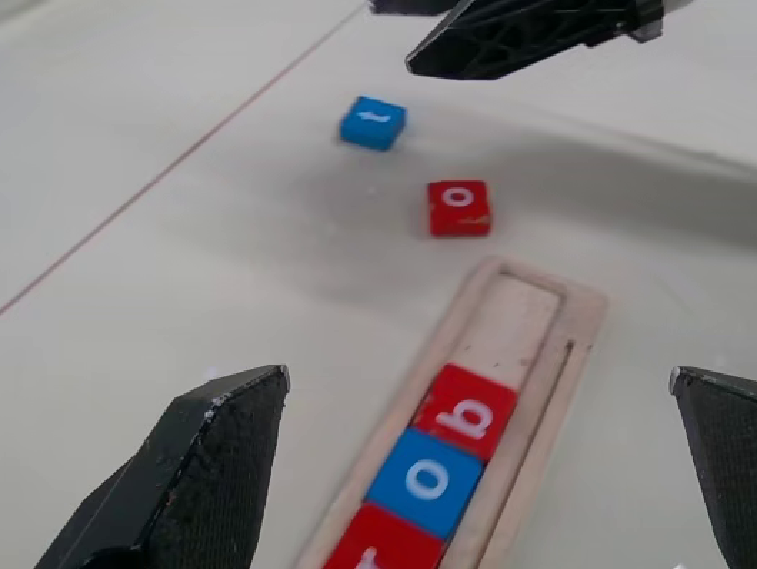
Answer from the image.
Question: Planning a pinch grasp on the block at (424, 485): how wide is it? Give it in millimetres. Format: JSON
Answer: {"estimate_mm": 30}

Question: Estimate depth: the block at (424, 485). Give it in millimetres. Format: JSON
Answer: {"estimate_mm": 190}

